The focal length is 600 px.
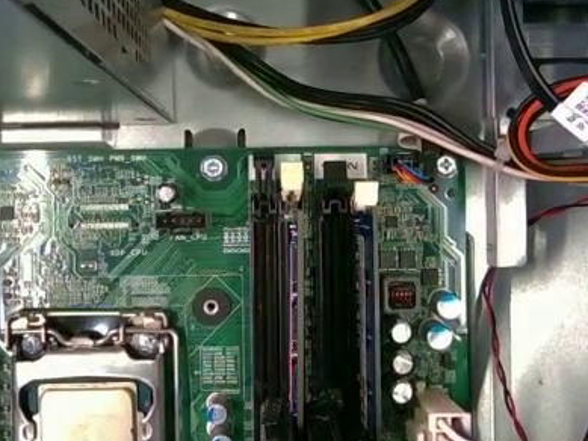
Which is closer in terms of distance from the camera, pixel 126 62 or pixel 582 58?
pixel 126 62

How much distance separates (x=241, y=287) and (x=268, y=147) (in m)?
0.045

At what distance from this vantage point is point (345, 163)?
0.556 feet

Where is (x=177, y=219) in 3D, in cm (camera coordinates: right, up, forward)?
(-3.6, 0.0, 18.4)

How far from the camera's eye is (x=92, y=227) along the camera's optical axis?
0.603ft

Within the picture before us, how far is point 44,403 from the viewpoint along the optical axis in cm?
17.9

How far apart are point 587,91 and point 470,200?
85mm

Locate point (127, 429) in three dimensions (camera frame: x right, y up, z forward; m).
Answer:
(-0.050, -0.063, 0.181)

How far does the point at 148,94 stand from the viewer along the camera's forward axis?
150 millimetres

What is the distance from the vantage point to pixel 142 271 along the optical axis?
0.606ft

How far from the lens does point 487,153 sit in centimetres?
17.8

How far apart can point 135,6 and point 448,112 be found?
10.8cm

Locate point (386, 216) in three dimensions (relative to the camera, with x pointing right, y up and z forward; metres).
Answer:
(0.028, 0.001, 0.188)

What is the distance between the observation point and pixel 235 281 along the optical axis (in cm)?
18.6

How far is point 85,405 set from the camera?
180 millimetres

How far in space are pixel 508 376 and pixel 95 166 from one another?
5.98 inches

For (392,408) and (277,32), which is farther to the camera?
(392,408)

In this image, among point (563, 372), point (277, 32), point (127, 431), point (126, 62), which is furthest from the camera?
point (563, 372)

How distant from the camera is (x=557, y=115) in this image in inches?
5.27

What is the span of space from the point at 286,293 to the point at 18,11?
11.7 centimetres

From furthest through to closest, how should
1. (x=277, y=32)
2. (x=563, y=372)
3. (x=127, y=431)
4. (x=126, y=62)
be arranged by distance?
(x=563, y=372)
(x=127, y=431)
(x=277, y=32)
(x=126, y=62)

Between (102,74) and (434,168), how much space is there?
0.365 ft

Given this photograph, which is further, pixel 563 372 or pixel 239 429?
pixel 563 372
